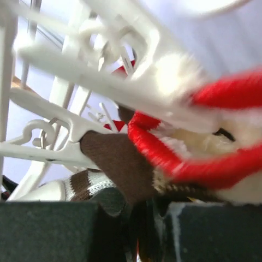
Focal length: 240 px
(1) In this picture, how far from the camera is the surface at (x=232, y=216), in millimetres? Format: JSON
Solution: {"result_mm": 32}
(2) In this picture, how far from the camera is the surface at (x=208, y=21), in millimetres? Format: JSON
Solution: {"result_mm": 466}
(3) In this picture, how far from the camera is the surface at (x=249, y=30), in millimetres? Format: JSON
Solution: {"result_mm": 431}
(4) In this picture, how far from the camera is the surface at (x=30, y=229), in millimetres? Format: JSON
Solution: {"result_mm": 32}
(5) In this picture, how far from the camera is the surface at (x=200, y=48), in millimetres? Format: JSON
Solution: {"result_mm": 515}
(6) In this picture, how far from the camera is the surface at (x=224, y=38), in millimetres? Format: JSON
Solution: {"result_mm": 474}
